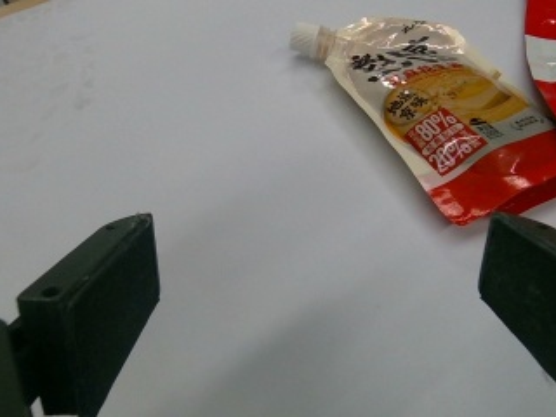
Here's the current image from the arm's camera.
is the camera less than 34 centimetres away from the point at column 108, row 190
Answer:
yes
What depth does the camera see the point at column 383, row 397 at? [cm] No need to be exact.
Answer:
13
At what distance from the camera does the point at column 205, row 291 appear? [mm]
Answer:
159
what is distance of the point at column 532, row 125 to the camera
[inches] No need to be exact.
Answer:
7
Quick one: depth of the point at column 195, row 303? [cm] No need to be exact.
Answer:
16
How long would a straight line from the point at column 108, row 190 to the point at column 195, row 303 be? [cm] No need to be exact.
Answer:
9
